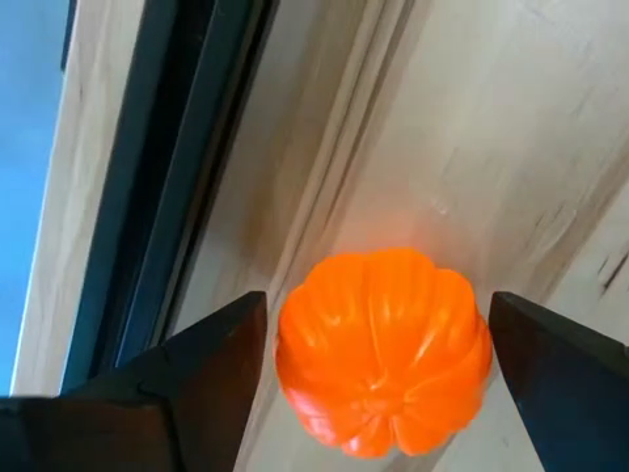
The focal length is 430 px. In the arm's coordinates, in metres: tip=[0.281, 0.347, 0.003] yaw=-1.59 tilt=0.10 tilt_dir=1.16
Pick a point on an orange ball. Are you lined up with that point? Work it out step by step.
Orange ball: at (383, 348)
Spot straight below the gripper: (388, 313)
Error right in the image ≈ -0.001 m
Error up in the image ≈ 0.001 m
Image right, in the arm's axes = (cos(yaw), sin(yaw)) = (cos(-1.59), sin(-1.59)) = (-0.019, -1.000)
Image up, in the arm's axes = (-sin(yaw), cos(yaw)) = (1.000, -0.019)
Move = error right · image right + error up · image up = -0.001 · (-0.019, -1.000) + 0.001 · (1.000, -0.019) = (0.001, 0.001) m
Target = tip + move = (0.281, 0.347) + (0.001, 0.001) = (0.282, 0.348) m
Length of the move = √(0.001² + 0.001²) = 0.001 m
Lined up (within 0.02 m)? 0.001 < 0.02, so yes
